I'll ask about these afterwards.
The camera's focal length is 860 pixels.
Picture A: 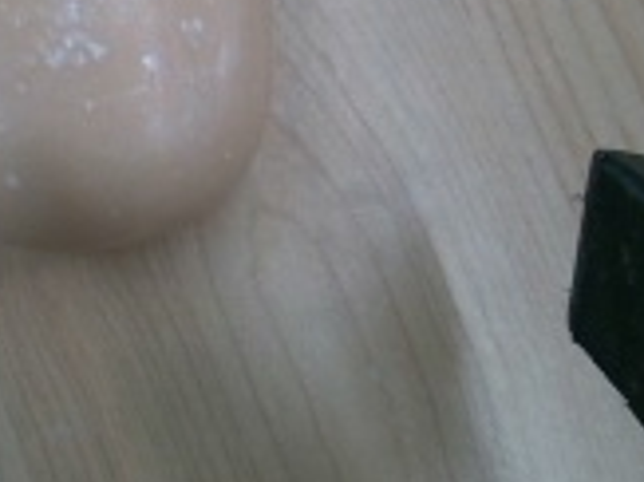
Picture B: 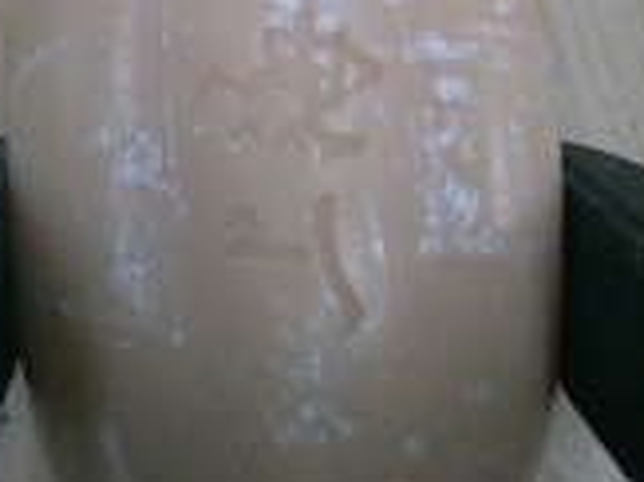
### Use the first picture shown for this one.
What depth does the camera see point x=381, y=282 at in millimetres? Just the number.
134

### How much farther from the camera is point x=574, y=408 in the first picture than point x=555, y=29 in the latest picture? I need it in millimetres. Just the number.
26

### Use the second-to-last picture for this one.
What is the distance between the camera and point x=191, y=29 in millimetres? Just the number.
109

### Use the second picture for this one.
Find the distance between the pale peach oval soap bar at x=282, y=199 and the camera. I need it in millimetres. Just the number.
69

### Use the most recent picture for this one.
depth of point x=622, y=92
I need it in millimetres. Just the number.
112

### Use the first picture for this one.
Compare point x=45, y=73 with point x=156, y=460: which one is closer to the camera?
point x=45, y=73

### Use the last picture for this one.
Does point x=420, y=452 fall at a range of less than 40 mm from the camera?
no

